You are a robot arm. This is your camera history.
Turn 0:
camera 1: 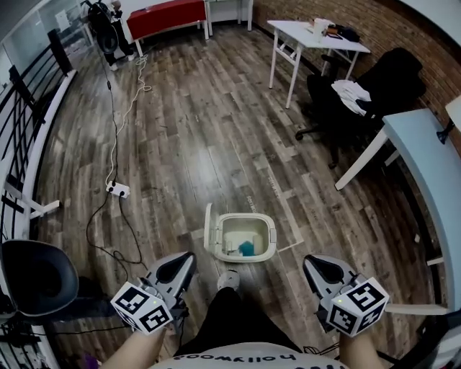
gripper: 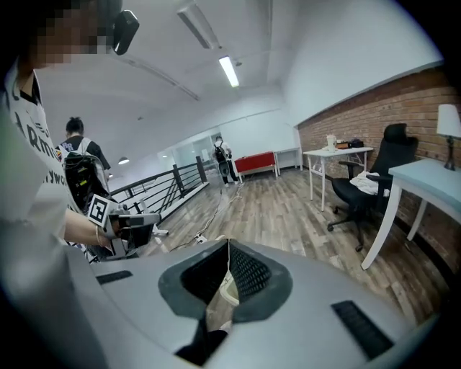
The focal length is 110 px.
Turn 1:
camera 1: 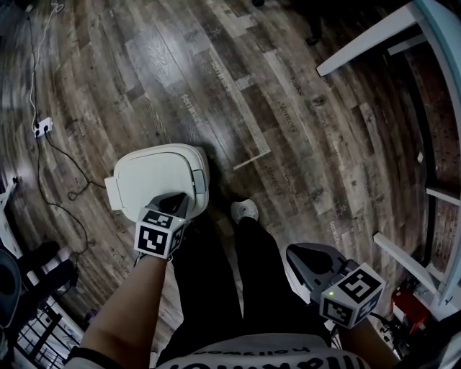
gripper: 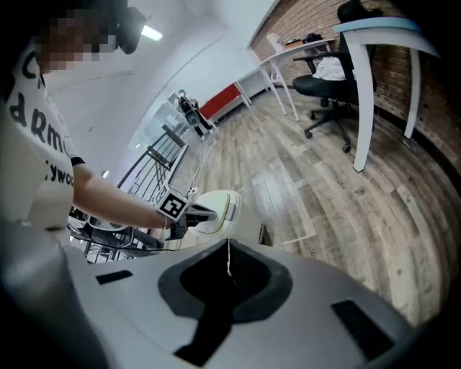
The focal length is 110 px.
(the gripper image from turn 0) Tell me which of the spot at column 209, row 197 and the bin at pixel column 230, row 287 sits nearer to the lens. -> the bin at pixel column 230, row 287
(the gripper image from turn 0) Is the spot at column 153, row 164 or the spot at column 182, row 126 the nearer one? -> the spot at column 182, row 126
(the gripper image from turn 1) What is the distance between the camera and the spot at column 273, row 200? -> 0.76 metres
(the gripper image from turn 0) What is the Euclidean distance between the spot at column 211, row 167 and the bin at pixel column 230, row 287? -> 4.50 metres
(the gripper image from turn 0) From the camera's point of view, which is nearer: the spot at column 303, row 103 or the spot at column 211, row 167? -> the spot at column 303, row 103
